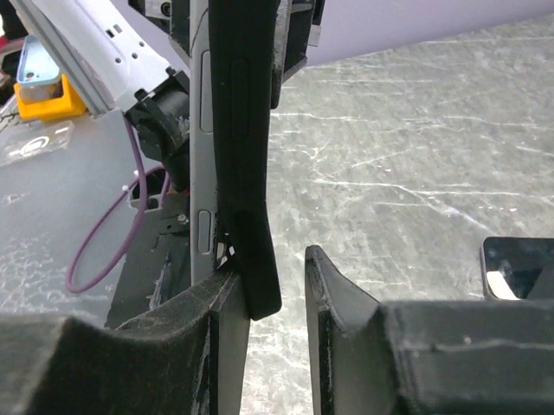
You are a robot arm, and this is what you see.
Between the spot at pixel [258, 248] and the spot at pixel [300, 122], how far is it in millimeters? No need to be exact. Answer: approx. 488 mm
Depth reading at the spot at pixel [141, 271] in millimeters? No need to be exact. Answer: approx. 447 mm
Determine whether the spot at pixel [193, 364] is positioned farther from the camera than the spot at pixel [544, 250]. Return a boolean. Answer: false
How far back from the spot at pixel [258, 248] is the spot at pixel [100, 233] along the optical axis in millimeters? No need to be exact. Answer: approx. 402 mm
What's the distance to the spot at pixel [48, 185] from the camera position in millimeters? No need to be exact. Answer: approx. 629 mm
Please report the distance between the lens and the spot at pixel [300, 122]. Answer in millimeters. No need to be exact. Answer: approx. 576 mm
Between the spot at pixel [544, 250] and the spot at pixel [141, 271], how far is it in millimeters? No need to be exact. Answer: approx. 422 mm
